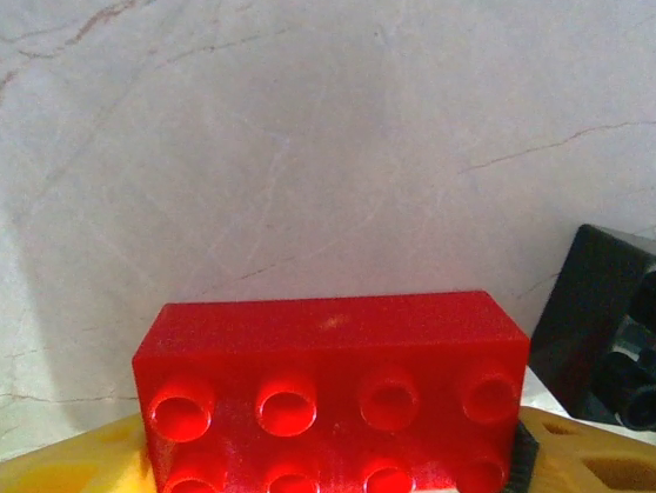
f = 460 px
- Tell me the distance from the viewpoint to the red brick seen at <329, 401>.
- Approximately 74 mm
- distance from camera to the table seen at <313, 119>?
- Approximately 79 mm
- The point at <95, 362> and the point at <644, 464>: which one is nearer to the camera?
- The point at <644, 464>
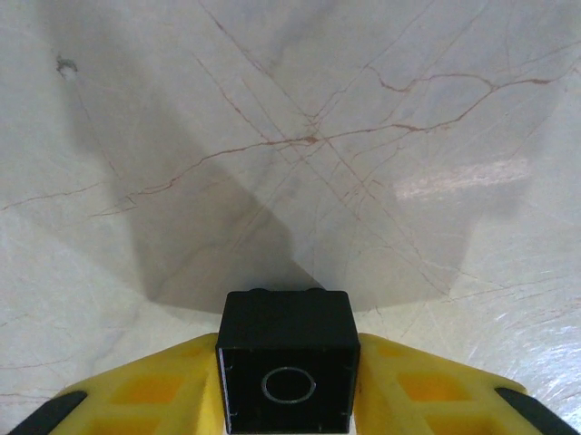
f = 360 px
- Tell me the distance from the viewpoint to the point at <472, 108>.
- Approximately 78 mm
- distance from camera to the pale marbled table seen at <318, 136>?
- Approximately 81 mm
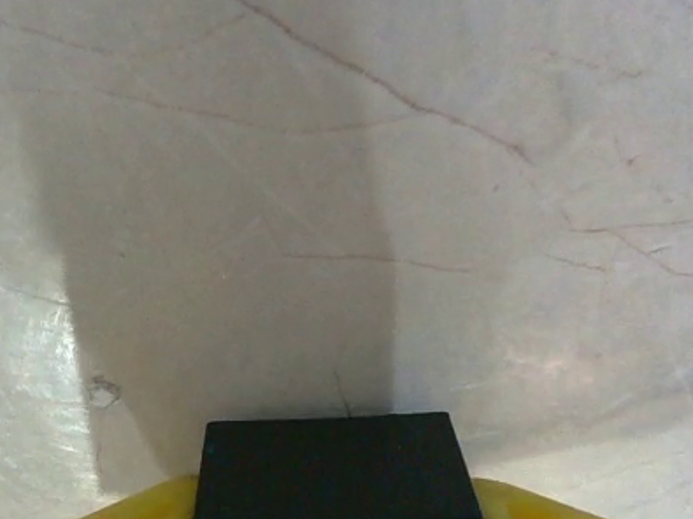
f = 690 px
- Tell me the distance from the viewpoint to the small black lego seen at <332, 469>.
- Approximately 85 mm
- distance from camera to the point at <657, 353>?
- Approximately 98 mm
